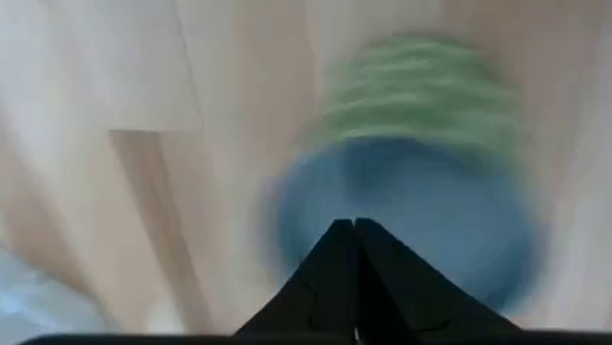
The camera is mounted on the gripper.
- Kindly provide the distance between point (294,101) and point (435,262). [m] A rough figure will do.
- About 0.08m.
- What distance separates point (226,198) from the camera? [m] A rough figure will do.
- About 0.19m.
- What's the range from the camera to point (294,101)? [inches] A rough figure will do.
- About 6in.
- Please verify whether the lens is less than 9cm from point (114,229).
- No.
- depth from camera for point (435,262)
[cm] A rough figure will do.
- About 18cm.
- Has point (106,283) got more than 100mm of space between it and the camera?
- Yes.
